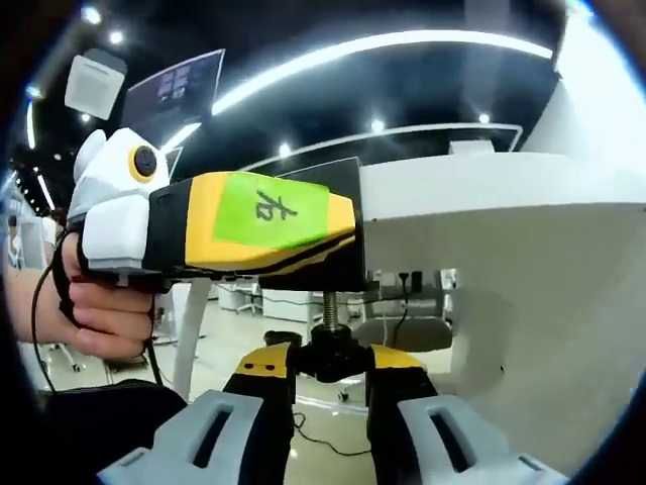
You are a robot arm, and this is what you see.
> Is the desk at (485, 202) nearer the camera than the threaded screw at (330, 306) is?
yes
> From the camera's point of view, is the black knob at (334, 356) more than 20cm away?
no
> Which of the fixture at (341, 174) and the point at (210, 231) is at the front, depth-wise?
point at (210, 231)
